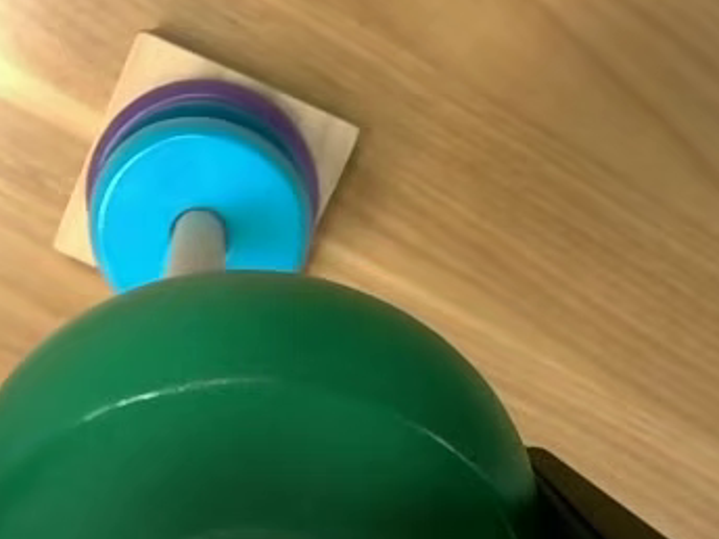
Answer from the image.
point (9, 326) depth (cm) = 30.5
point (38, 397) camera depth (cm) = 7.8
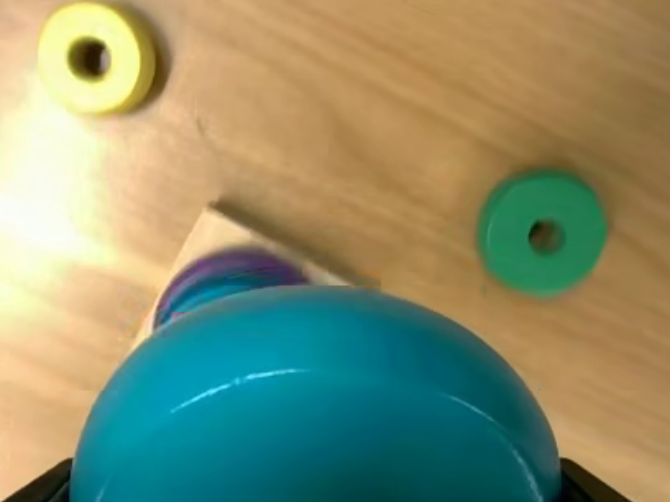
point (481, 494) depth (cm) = 7.6
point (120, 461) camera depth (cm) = 7.1
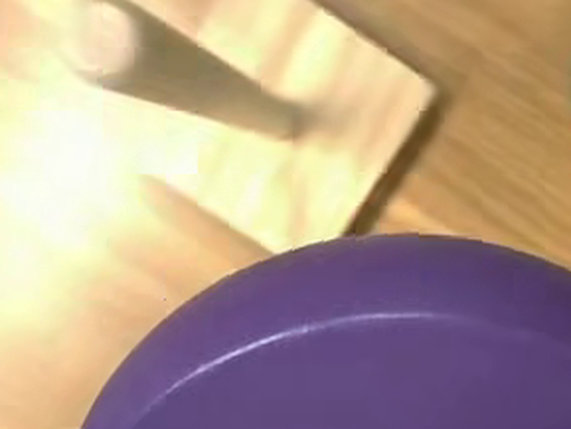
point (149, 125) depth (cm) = 30.3
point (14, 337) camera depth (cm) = 32.8
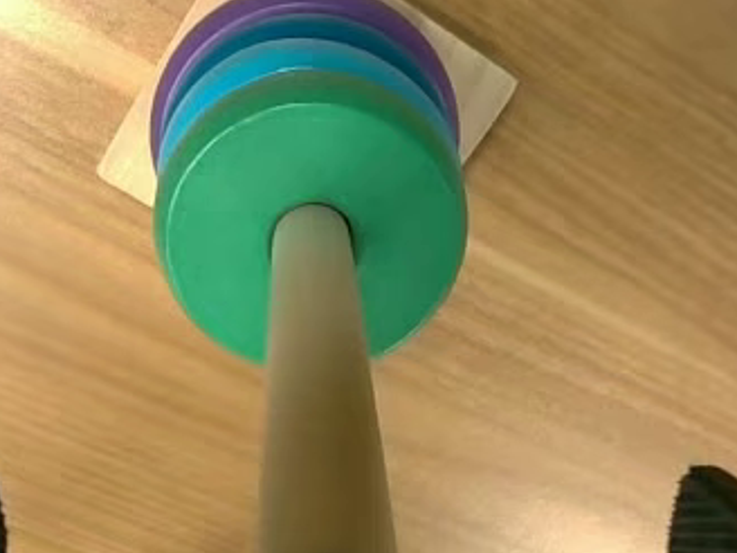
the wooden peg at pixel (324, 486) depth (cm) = 9.2
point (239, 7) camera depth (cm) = 19.7
